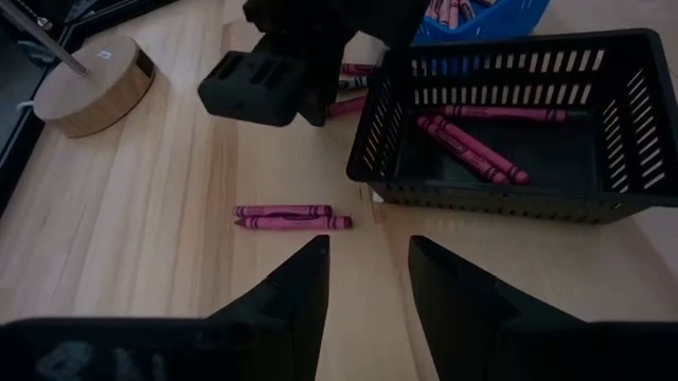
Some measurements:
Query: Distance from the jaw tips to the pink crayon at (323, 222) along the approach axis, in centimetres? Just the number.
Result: 12.3
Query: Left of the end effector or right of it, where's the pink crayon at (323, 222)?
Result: left
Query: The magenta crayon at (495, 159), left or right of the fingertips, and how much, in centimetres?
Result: right: 9.2
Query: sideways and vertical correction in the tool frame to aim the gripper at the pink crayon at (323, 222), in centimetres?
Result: left: 2.3, then down: 4.6
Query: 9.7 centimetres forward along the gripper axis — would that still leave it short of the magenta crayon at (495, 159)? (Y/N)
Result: Y.
